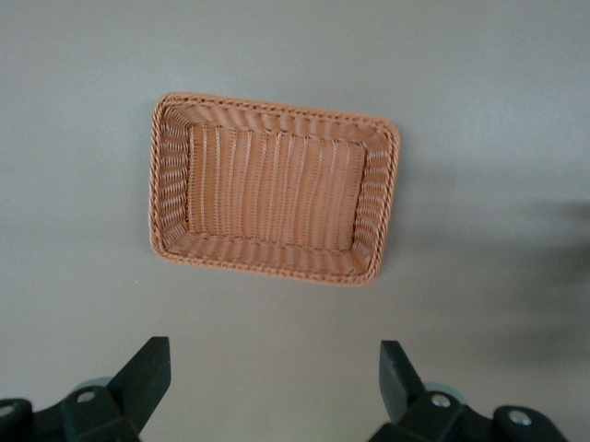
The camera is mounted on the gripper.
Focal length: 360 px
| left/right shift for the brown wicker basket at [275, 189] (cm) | 2.6 to the left |
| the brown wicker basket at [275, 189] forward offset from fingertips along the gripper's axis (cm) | 41.0 |
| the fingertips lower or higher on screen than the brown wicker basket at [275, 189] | lower |
